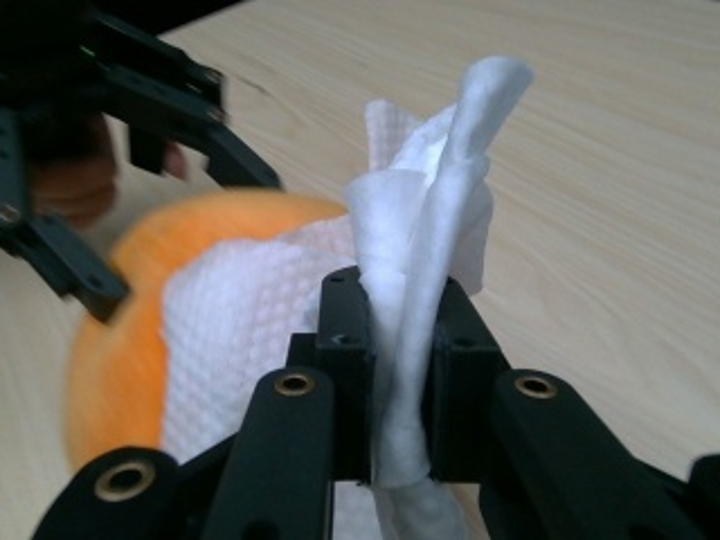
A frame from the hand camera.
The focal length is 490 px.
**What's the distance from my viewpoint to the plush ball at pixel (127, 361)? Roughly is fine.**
13 centimeters.

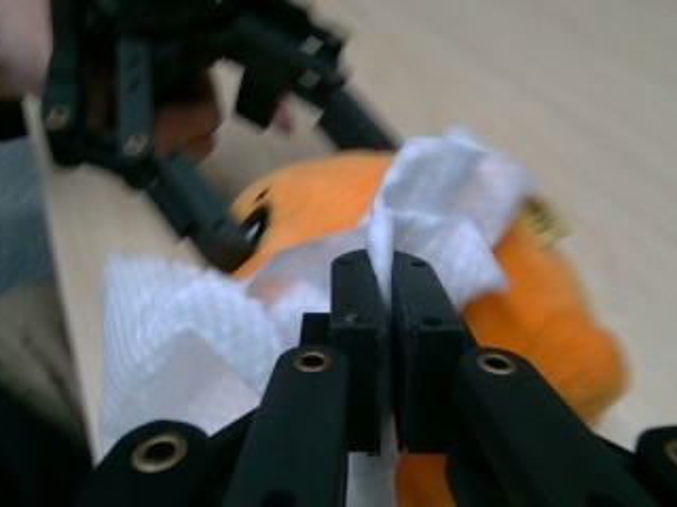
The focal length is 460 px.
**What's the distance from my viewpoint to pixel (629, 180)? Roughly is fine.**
26 centimeters.

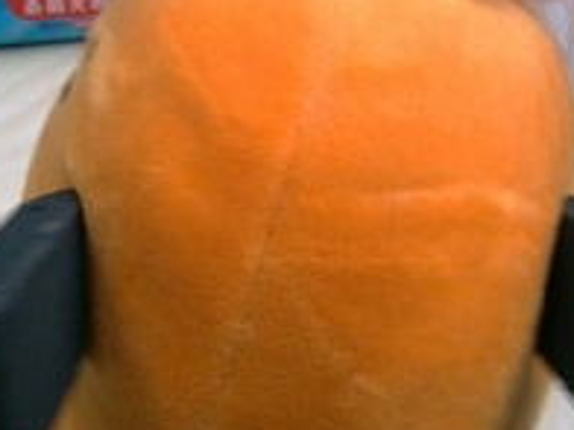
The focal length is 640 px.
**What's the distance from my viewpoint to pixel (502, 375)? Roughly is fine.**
8 centimeters.

